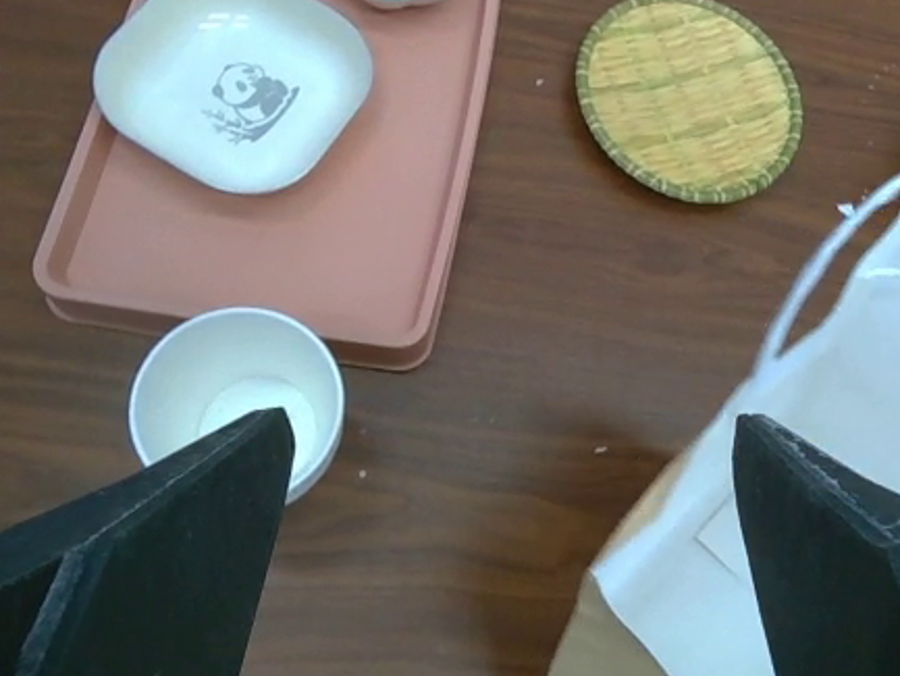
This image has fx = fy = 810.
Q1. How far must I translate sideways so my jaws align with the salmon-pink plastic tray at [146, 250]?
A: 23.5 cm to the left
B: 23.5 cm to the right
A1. A

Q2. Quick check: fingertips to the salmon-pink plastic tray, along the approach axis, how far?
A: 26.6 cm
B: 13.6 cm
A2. A

